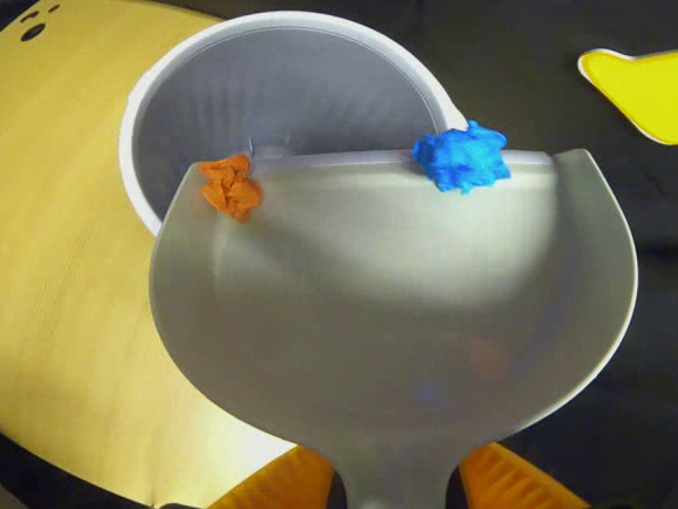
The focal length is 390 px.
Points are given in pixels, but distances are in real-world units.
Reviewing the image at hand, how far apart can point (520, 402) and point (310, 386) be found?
0.281 feet

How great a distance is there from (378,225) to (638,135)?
14.35 inches

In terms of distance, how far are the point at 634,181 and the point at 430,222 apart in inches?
16.89

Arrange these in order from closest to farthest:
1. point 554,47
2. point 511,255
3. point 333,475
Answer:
point 333,475 → point 511,255 → point 554,47

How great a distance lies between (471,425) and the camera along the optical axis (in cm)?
11.6

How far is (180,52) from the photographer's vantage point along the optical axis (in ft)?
0.698

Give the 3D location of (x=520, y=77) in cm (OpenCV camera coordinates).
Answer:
(18.6, -22.0, 32.8)

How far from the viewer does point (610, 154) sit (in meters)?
0.369

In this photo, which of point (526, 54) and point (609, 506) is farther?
point (526, 54)

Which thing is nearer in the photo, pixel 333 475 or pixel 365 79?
pixel 333 475

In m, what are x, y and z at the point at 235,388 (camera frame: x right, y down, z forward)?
(-0.042, 0.059, 0.136)

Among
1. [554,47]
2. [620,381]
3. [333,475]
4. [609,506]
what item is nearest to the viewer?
[609,506]

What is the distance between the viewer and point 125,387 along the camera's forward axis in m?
0.402

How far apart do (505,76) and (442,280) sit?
0.323m

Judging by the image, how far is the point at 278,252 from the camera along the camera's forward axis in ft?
0.609

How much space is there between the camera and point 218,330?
0.163m

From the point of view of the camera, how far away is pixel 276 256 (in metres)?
0.185

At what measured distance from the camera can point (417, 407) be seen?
0.137m

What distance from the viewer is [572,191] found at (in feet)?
0.515

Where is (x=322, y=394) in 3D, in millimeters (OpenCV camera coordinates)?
(-8, 66, 147)

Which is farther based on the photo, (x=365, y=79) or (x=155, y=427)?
(x=155, y=427)

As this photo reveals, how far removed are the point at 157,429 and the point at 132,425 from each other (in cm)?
3.6

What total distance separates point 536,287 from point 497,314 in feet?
0.078
